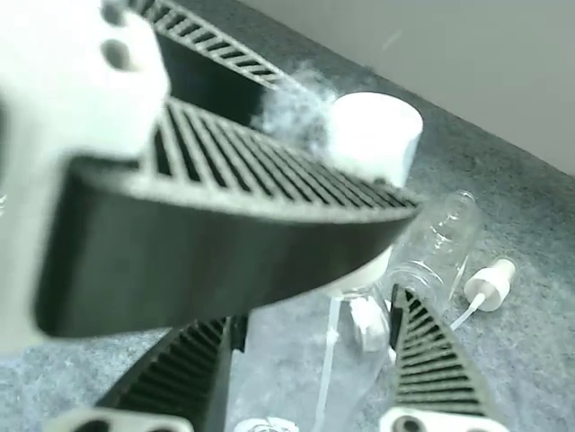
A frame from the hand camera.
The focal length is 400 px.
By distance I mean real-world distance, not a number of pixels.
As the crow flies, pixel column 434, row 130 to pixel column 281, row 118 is 36.8 cm.
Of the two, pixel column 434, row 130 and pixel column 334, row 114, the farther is pixel column 434, row 130.
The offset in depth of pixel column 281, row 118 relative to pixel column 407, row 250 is -20.1 cm.
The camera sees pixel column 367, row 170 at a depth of 7.9 cm.
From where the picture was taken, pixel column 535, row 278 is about 29.1 cm away.
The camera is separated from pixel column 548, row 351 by 24.9 cm.
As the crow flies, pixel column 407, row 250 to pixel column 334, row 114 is 21.8 cm.
